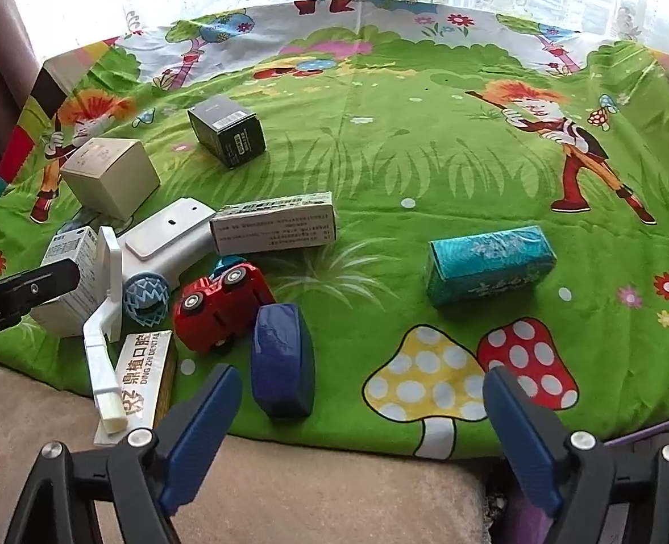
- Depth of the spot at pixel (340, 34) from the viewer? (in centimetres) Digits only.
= 46.7
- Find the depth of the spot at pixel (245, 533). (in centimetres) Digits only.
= 9.6
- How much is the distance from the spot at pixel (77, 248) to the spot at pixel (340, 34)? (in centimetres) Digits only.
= 49.0
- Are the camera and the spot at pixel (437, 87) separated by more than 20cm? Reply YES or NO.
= YES
